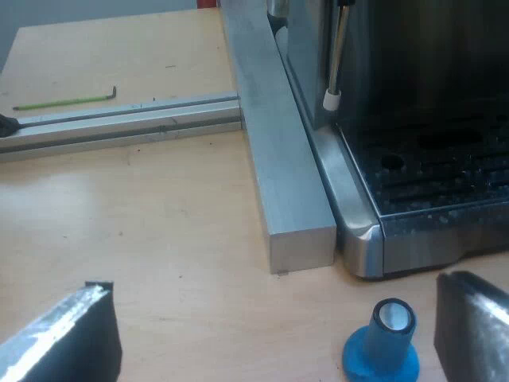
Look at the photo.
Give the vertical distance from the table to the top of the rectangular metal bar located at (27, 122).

It reaches 2.9 cm.

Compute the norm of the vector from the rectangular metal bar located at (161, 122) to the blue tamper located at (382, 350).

30.8 cm

